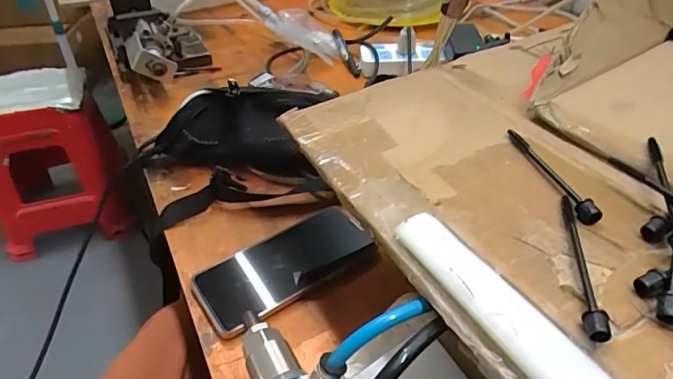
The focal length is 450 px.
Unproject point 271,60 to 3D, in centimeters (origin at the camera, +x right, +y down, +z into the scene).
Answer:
(-11.4, -22.4, 78.9)

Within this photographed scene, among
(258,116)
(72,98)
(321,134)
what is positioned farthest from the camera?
(72,98)

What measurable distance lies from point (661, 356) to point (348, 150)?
221 mm

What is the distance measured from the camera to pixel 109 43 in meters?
0.837

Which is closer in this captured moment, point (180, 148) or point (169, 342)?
point (169, 342)

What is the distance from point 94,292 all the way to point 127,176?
0.422m

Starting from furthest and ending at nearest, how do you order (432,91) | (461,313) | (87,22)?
1. (87,22)
2. (432,91)
3. (461,313)

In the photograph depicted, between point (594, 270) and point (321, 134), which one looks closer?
point (594, 270)

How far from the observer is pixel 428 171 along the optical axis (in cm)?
31.2

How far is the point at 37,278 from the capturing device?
1.735 metres

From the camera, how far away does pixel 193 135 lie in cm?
53.3

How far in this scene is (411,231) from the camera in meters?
0.255

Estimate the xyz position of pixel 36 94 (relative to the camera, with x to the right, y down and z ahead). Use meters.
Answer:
(-0.908, -0.287, 1.363)

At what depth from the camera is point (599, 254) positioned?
0.244m

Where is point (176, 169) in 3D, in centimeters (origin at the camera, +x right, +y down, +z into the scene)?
(-20.1, -2.5, 56.8)

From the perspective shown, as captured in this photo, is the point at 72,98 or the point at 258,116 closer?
the point at 258,116

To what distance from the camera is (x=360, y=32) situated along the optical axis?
2.895 feet

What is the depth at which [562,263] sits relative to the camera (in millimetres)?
241

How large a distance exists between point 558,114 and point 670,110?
72mm

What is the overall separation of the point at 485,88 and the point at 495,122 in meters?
0.061

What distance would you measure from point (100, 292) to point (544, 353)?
161.0 centimetres

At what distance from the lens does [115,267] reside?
152.3 centimetres

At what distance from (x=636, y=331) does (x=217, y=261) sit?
1.087 feet
